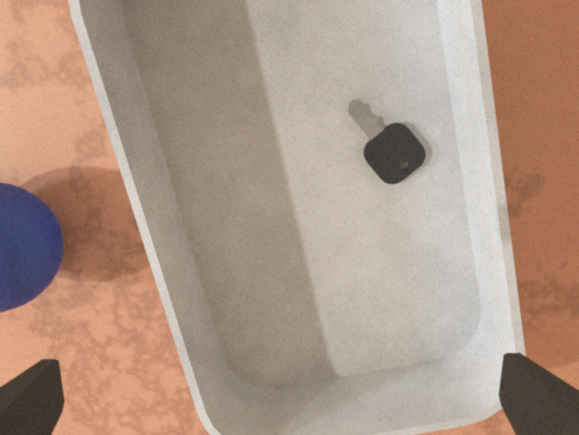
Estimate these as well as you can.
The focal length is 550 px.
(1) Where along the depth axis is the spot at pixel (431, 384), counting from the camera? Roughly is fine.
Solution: Roughly 257 millimeters
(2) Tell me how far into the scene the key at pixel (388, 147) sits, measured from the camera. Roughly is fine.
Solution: Roughly 243 millimeters
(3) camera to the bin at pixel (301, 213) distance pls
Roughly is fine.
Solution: Roughly 256 millimeters
